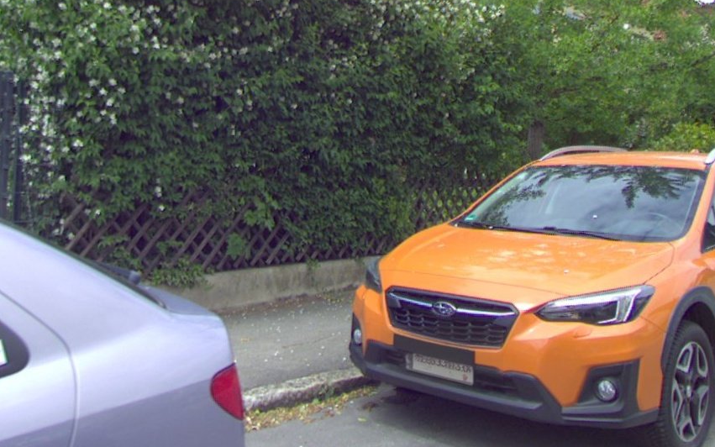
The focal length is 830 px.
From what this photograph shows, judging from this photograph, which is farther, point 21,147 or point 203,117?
point 203,117

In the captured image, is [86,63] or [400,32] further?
[400,32]

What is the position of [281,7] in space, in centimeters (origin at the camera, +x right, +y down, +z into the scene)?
(-65, -179, 707)

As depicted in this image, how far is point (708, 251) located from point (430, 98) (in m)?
4.12

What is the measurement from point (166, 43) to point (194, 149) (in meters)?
0.93

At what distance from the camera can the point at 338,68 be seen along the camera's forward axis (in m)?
7.77

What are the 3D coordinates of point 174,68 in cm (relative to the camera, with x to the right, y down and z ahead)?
(-142, -116, 632)

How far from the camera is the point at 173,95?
6.37 meters

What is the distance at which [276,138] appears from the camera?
7.41 metres

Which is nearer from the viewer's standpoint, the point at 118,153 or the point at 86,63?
the point at 86,63

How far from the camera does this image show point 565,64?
379 inches

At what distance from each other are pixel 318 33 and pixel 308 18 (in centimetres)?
16

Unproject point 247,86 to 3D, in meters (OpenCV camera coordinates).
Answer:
(-0.91, -1.09, 6.81)

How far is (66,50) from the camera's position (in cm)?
577

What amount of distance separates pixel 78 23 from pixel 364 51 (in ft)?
9.93

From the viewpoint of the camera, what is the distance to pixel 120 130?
6.06 meters

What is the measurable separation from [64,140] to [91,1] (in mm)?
1039

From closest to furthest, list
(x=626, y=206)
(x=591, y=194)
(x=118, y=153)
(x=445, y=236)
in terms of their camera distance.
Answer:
1. (x=445, y=236)
2. (x=118, y=153)
3. (x=591, y=194)
4. (x=626, y=206)

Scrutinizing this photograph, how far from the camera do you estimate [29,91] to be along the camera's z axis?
6.38 metres

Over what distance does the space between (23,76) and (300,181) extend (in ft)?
8.77

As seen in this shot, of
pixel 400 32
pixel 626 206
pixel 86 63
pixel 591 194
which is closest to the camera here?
pixel 86 63

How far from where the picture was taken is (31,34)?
6.29 metres

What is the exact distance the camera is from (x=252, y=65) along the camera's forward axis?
704cm
